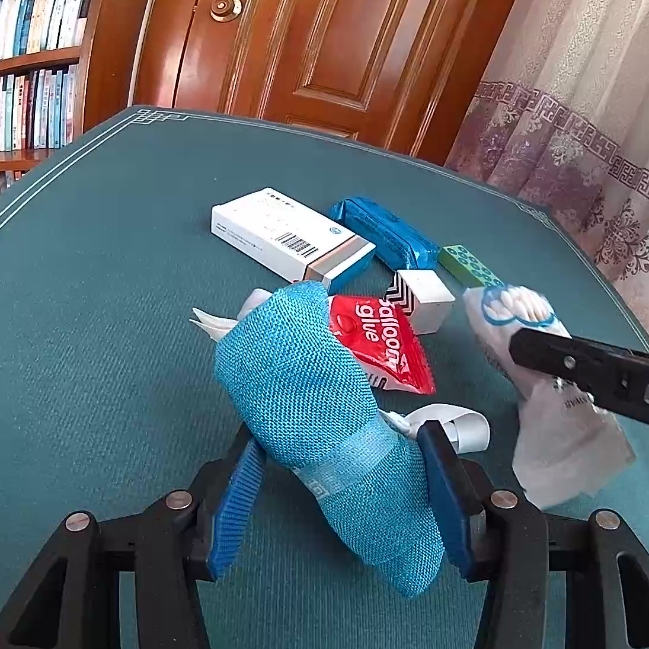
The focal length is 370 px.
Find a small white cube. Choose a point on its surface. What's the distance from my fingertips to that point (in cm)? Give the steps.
Where the fingertips would meet: pixel (343, 428), depth ≈ 13.1 cm
Small white cube: pixel (419, 293), depth ≈ 21.1 cm
Forward = object depth - fingertip depth = 21.1 - 13.1 = 8.0 cm
Right of the fingertips ≈ 4.4 cm
Down from the fingertips ≈ -5.9 cm
Distance = sqrt(forward^2 + right^2 + down^2) = sqrt(8.0^2 + 4.4^2 + (-5.9)^2) = 10.9 cm
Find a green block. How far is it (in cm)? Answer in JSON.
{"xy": [455, 261], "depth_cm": 29.4}
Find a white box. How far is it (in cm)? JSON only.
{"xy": [300, 244], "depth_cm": 22.7}
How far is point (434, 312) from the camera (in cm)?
21.9
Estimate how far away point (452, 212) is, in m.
0.414
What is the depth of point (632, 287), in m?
0.443
